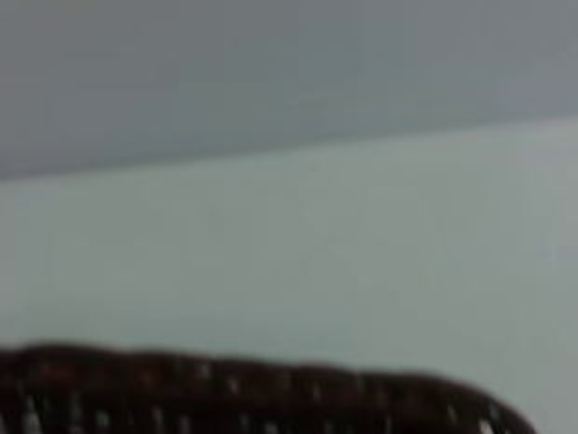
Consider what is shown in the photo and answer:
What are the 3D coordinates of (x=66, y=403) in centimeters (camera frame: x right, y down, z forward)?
(-6.1, 5.1, 30.7)

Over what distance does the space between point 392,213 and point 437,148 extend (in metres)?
0.039

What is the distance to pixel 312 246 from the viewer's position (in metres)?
0.434

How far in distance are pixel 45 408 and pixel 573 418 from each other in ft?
0.561

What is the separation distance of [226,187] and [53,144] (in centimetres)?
7.3

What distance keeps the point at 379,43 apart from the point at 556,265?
0.106m

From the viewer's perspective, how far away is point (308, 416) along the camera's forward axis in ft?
0.966

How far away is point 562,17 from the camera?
1.390 feet

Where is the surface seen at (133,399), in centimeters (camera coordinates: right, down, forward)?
(-4.2, 4.9, 30.3)

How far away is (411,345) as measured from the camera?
396 mm

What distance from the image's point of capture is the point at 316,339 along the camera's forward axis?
1.324 feet

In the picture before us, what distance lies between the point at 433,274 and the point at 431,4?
0.323ft

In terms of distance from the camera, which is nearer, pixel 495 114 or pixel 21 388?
pixel 21 388

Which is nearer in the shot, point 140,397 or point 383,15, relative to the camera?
point 140,397

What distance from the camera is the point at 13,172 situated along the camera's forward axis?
1.576ft

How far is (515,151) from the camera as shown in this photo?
45.3 cm

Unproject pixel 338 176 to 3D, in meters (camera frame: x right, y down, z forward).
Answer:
(0.020, -0.017, 0.457)

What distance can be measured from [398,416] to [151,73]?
0.672 ft

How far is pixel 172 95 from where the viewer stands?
0.450 meters

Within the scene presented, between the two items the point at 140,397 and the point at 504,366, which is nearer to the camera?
the point at 140,397

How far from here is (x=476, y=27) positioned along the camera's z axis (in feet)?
1.398
